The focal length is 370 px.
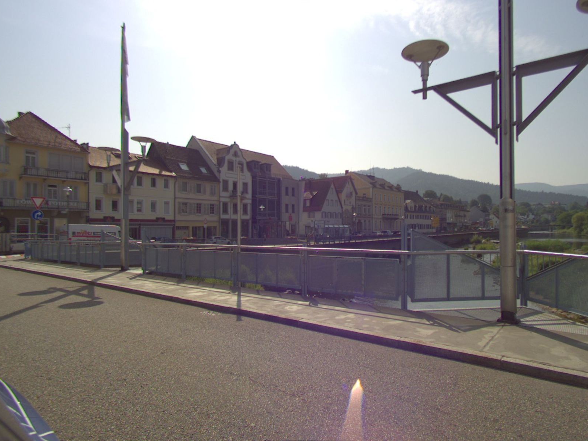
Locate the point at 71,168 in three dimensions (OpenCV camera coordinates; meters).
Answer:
(-24.15, -5.45, 40.81)

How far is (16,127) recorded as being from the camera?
38.4 metres

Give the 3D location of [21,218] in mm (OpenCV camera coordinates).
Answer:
(-26806, -196, 37129)

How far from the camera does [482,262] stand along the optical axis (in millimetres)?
6367

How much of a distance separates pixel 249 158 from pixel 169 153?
57.5ft

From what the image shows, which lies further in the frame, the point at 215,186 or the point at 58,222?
the point at 215,186

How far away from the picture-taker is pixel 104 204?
4341 centimetres

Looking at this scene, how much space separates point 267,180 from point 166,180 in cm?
2024

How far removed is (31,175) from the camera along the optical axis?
37.1 metres

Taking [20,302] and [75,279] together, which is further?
[75,279]

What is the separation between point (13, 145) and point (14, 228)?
7848mm

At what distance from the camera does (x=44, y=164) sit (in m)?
38.7

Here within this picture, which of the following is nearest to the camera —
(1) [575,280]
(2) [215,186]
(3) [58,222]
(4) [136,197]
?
(1) [575,280]

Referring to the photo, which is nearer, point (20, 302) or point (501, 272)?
point (501, 272)

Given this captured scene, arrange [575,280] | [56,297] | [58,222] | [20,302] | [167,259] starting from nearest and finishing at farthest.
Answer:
[575,280] → [20,302] → [56,297] → [167,259] → [58,222]

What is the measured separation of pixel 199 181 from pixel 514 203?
51488 mm

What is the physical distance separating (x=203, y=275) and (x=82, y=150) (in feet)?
127

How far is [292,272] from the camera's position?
801 cm

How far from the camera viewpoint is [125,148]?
1338 centimetres

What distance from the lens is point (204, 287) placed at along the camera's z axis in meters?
28.4

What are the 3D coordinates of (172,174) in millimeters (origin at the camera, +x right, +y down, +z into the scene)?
(-16588, -6072, 50609)

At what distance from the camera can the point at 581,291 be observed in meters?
5.34

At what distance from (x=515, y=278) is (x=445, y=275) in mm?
1330
